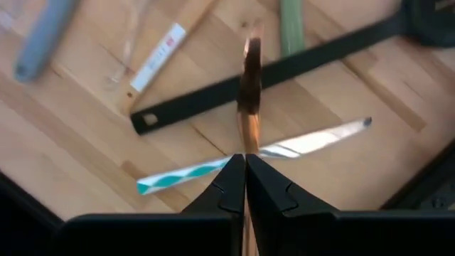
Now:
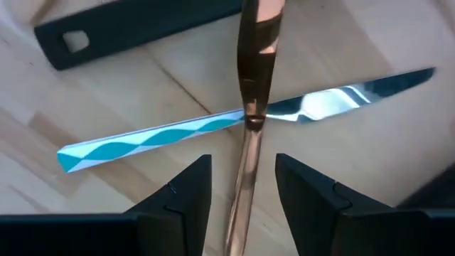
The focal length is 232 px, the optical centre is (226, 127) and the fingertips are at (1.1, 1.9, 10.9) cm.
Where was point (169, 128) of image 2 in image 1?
[201, 165]
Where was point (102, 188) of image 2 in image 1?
[160, 206]
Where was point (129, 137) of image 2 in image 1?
[177, 172]
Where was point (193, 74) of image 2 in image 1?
[214, 132]
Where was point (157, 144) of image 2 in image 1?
[194, 176]
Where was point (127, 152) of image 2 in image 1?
[176, 181]
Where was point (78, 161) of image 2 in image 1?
[148, 187]
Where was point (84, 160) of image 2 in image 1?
[151, 187]
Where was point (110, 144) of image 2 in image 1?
[166, 176]
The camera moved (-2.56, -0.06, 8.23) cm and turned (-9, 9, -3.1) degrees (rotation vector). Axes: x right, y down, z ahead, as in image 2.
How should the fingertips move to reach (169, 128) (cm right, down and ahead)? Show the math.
Same point in image 1: (201, 165)
Lens distortion: small
Without the rotation = (201, 165) rotated by (9, -9, 3.1) degrees = (163, 126)
Disparity in x = 163 - 169 = -6 px, too small to triangulate
Depth by eye ~ 13.2 cm
Right of the camera = (x - centre x) * depth / focal length = (169 - 226) * 13.2 / 232 = -3.2 cm
Down from the camera = (y - centre y) * depth / focal length = (128 - 127) * 13.2 / 232 = 0.1 cm
Offset = (right, down, depth) - fingertips = (-3.2, 0.1, 13.2) - (1.1, 1.9, 10.9) = (-4.3, -1.8, 2.3) cm
Between the fingers? no
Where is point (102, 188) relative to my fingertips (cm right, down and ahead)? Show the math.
Same point in image 1: (160, 206)
Lens distortion: small
Without the rotation = (160, 206) rotated by (9, -9, 3.1) degrees = (119, 166)
Disparity in y = 166 - 188 = -22 px
Pixels from centre = 166 - 127 = 39 px
Depth = (focal length * move down - pixels from centre * move ahead) / disparity = (232 * (-0.06) - 39 * 8.23) / (-22) = (-13.92 - 320.97) / (-22) = -334.89 / (-22) = 15.2 cm
Right of the camera = (x - centre x) * depth / focal length = (102 - 226) * 15.2 / 232 = -8.1 cm
Down from the camera = (y - centre y) * depth / focal length = (188 - 127) * 15.2 / 232 = 4.0 cm
Offset = (right, down, depth) - fingertips = (-8.1, 4.0, 15.2) - (1.1, 1.9, 10.9) = (-9.2, 2.1, 4.3) cm
Between the fingers? no
